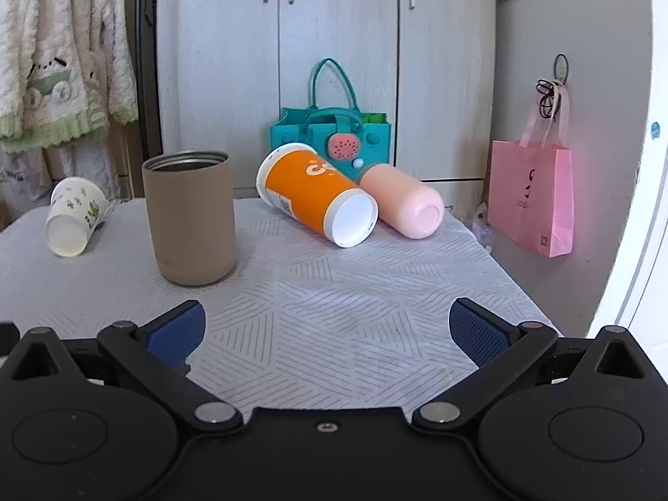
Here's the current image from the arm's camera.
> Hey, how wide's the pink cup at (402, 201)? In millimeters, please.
About 58 mm.
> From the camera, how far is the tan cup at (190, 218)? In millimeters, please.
About 279 mm.
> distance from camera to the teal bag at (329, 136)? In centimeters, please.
About 89.2 cm.
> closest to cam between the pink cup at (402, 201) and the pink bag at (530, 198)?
The pink cup.
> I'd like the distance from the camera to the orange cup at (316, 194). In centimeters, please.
About 38.1 cm.
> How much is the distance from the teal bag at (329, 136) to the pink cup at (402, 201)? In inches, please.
About 21.3 in.
